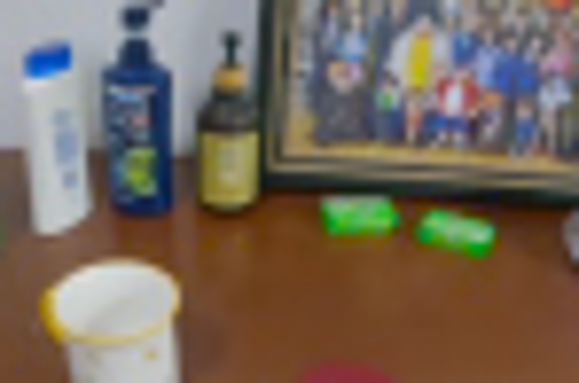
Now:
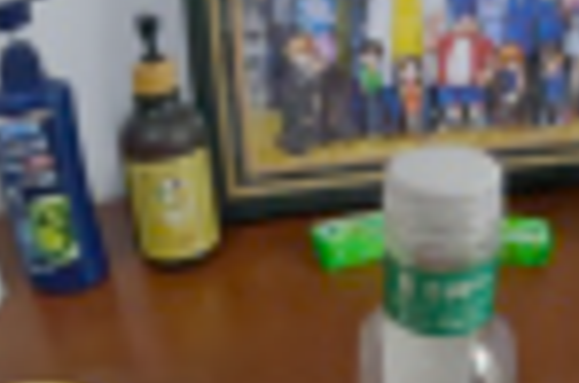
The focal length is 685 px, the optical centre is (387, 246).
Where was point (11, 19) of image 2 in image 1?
[136, 20]
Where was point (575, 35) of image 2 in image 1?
[546, 91]
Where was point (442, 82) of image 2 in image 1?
[438, 111]
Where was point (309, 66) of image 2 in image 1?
[341, 84]
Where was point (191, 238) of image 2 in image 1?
[237, 193]
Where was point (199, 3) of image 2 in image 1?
[268, 27]
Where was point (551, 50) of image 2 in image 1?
[526, 100]
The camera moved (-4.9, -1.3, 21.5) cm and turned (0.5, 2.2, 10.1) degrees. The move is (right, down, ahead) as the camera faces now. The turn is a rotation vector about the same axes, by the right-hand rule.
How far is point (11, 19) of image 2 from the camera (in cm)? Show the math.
Match in image 1: (136, 20)
Lens distortion: too large to triangulate
Depth: about 41.2 cm
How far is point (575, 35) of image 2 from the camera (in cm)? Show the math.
Match in image 1: (546, 91)
Lens distortion: too large to triangulate
Depth: about 62.1 cm
